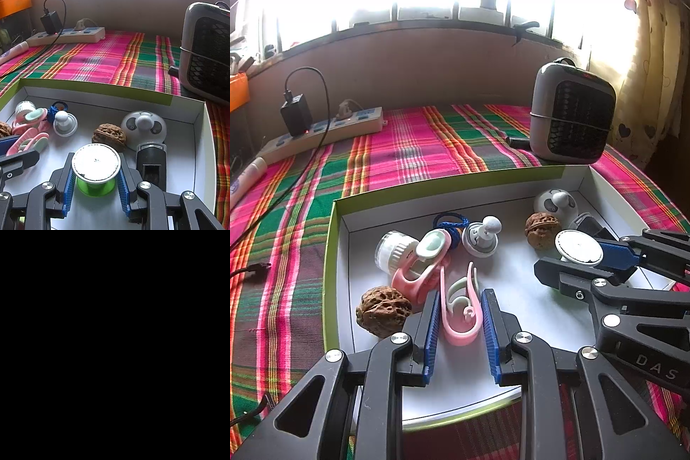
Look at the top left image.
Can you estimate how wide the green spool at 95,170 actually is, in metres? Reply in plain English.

About 0.032 metres across.

